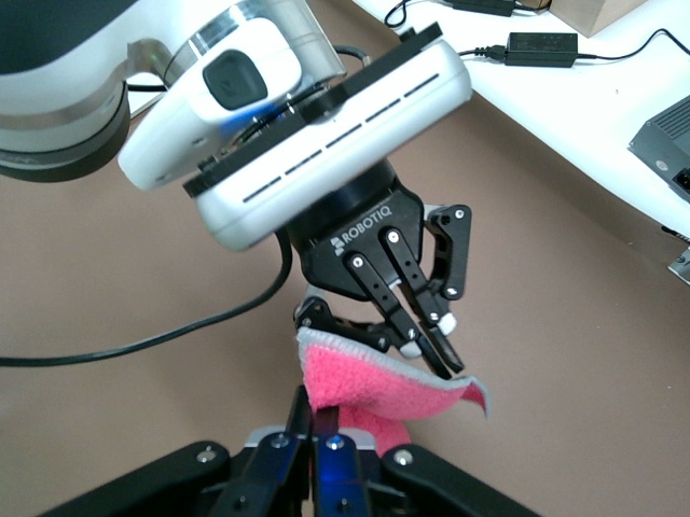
The pink towel at 377,391 or pixel 15,206, farther from camera?
pixel 15,206

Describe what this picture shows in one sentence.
A white robot arm with a black gripper is next to a pink cloth, which is also at the tips of the gripper at the bottom of the view.

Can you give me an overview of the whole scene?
Another robot arm, white with a black gripper, reaches in from the upper left towards a pink cloth with grey edging, and your own black gripper is at the bottom edge by the cloth. Behind them is a plain brown surface with a black cable running across the left side. In the upper right is a white surface holding black power adapters, cables and a grey device.

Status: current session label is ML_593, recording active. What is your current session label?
My current session label is ML_593.

Between pixel 187,261 and pixel 223,24, which is further from where the shot was taken?
pixel 187,261

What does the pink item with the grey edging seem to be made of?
Soft, fuzzy fabric

